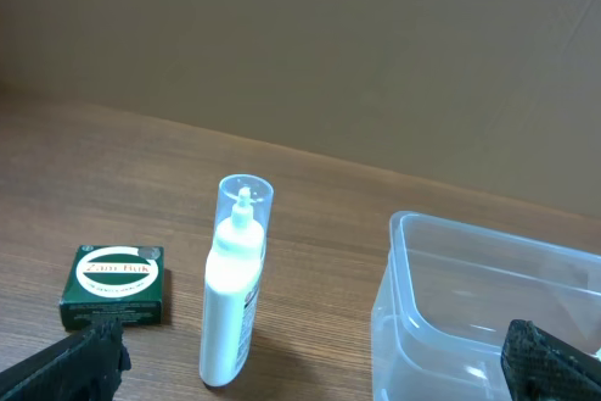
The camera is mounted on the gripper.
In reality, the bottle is 0.03 metres wide.
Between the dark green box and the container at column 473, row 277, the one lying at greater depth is the container.
